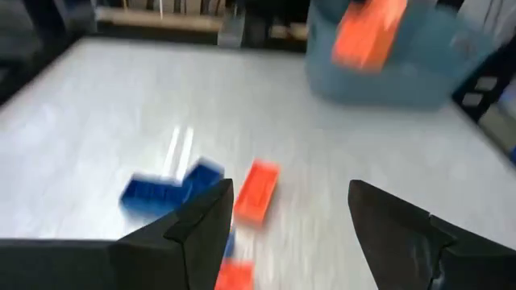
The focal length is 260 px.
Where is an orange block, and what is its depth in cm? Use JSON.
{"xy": [369, 23], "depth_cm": 16.8}
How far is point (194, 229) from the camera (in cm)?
6.6
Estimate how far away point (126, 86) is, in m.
0.42
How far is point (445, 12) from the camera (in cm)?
48.6
